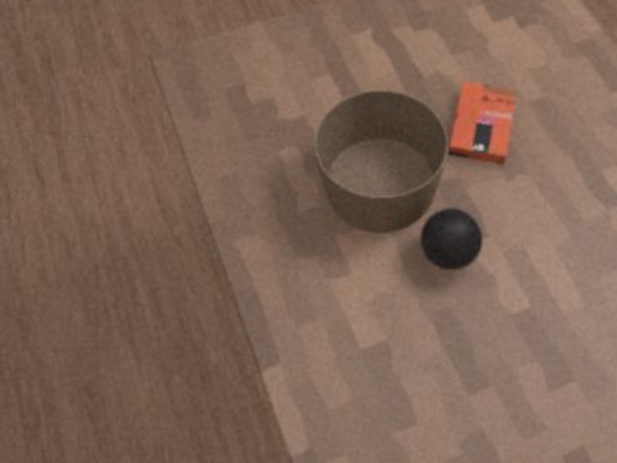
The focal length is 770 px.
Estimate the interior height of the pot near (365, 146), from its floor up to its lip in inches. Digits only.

3

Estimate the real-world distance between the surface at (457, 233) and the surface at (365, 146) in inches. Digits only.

6

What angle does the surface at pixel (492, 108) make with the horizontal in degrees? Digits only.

0

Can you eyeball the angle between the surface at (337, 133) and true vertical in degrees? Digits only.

6

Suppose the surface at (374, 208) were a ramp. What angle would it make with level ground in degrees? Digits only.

86

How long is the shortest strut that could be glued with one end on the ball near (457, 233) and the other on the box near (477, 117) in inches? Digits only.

3

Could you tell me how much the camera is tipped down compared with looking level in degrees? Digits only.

60

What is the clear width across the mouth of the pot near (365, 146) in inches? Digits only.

5

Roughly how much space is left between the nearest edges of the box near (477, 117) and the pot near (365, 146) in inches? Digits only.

1

